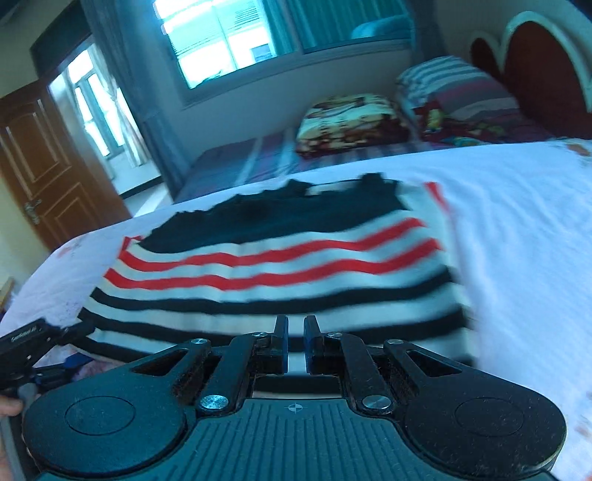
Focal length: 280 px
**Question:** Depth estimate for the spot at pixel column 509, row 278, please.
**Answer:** 203 mm

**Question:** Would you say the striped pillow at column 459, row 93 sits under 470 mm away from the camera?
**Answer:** no

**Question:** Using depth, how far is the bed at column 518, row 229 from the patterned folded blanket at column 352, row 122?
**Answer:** 983 mm

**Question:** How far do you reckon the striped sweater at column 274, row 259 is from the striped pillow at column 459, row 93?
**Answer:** 1201 mm

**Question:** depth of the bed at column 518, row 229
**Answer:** 238 mm

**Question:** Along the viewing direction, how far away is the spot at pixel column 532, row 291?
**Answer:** 184 mm

